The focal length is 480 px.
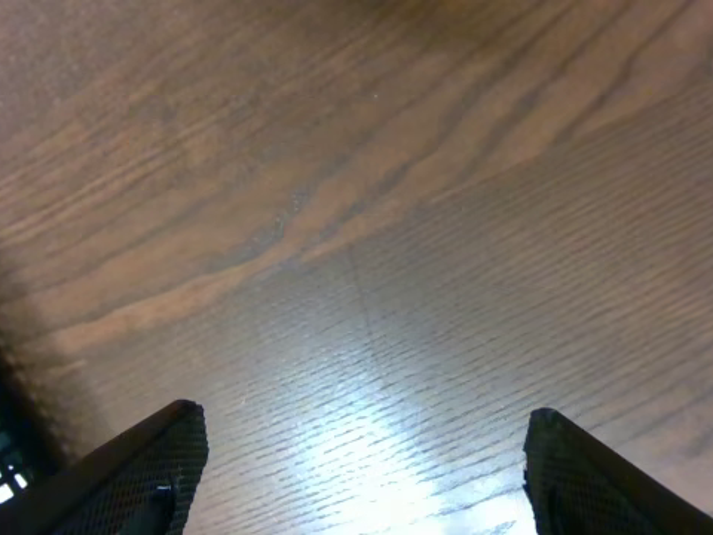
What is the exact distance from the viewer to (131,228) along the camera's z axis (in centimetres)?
26.4

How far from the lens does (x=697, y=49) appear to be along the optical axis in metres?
0.220

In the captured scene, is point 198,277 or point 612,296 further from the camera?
point 198,277

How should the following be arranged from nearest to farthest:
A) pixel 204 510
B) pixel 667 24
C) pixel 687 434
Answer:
pixel 667 24
pixel 687 434
pixel 204 510

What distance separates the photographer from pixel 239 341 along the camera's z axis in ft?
0.879

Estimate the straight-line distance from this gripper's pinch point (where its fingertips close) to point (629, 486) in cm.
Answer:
4.8

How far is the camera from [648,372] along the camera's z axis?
9.72 inches

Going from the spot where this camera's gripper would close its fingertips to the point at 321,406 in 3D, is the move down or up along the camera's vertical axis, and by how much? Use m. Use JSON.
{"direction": "down", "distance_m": 0.043}

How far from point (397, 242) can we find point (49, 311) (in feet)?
0.666

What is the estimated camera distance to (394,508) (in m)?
0.275

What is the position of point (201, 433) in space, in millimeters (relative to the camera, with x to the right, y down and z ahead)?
(-31, 33, 97)

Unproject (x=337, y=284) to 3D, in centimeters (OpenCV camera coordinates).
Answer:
(-1.0, 0.9, 25.7)

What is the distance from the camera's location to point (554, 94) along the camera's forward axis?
0.230 m

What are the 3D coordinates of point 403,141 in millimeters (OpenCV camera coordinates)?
(23, -63, 241)

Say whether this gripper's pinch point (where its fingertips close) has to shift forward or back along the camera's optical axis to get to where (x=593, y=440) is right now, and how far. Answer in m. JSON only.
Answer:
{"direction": "back", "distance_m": 0.019}

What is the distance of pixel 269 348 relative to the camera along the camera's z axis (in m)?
0.267

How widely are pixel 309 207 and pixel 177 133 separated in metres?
0.080

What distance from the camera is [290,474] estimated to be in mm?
278

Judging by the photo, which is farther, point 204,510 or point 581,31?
point 204,510

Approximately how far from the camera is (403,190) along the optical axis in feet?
0.804

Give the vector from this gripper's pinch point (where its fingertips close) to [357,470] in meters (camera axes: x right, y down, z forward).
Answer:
(-0.001, 0.081, 0.178)

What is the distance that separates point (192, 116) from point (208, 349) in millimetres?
126

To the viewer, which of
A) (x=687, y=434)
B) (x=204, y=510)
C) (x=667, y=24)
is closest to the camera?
(x=667, y=24)

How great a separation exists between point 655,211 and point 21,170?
0.334m

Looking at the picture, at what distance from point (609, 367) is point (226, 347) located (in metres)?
0.206

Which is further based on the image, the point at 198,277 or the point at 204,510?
the point at 204,510

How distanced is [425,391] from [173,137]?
7.51 inches
